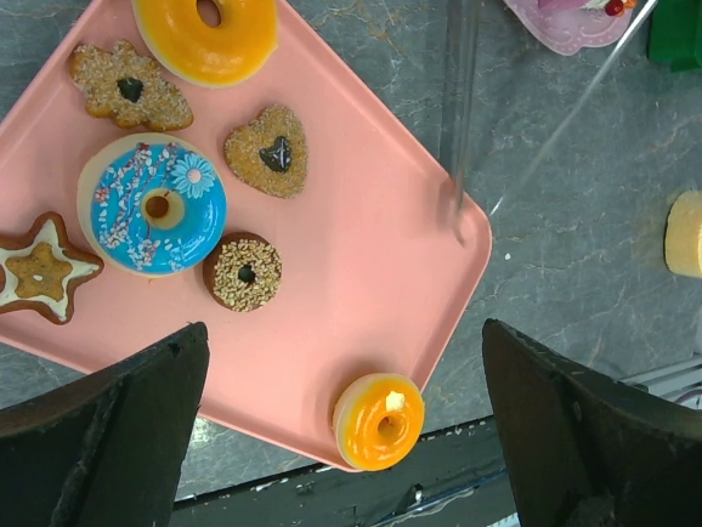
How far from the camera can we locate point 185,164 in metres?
0.220

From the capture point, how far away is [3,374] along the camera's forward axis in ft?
0.732

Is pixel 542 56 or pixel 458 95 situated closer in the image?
pixel 458 95

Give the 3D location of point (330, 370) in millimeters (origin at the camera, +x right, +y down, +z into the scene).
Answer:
(-14, 74, 328)

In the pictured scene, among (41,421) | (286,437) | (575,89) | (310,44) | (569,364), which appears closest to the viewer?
(41,421)

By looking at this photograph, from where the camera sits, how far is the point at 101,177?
20.7 centimetres

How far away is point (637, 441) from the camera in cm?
6.7

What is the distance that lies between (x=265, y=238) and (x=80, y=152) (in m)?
0.105

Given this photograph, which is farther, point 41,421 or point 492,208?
point 492,208

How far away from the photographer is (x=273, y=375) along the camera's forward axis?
0.303m

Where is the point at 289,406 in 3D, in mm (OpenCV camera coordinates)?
(-41, 94, 313)

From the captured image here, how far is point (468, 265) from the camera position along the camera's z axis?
1.275 ft

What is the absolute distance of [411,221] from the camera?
1.145ft

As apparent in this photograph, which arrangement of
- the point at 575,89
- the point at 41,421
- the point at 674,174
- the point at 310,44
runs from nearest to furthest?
the point at 41,421, the point at 310,44, the point at 575,89, the point at 674,174

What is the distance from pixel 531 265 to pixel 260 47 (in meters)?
0.317

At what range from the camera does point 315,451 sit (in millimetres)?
321

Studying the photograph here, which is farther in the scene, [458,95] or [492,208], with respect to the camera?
[492,208]

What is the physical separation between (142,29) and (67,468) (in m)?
0.200

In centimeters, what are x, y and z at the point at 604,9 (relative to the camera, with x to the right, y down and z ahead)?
(22.1, -22.2, 41.4)

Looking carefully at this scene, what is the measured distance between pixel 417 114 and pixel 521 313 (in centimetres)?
21.8

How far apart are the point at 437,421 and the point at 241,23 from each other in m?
0.330

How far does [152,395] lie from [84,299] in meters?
0.154

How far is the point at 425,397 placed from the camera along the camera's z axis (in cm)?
39.0
